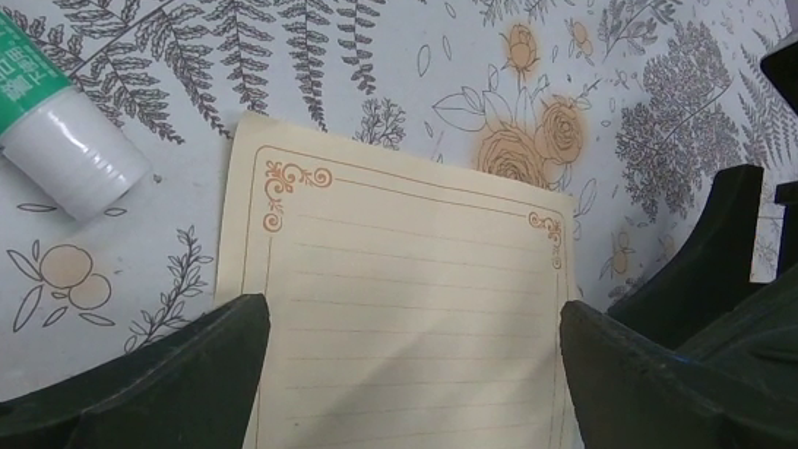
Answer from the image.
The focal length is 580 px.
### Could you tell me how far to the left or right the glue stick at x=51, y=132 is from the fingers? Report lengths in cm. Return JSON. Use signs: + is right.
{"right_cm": -7.0}

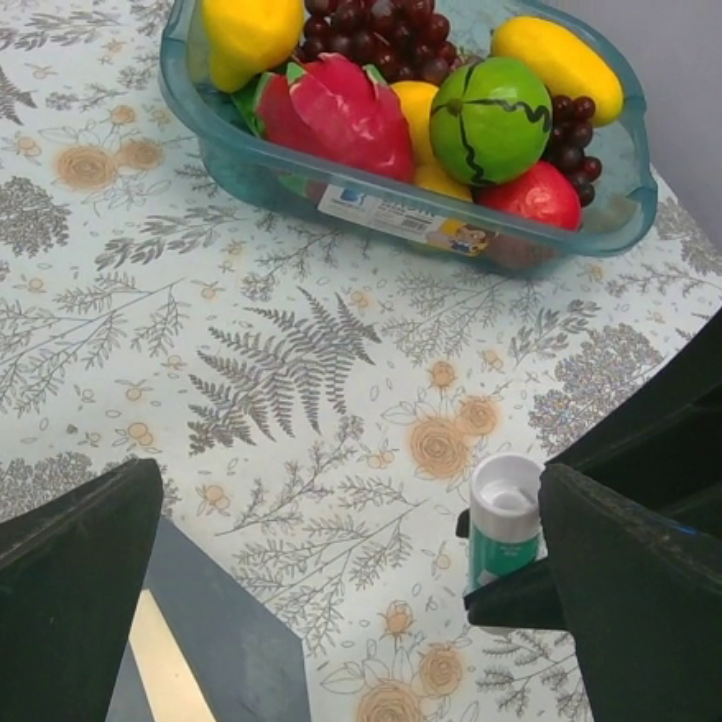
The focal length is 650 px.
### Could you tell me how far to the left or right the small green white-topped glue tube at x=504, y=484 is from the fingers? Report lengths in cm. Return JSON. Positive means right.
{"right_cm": 3.9}

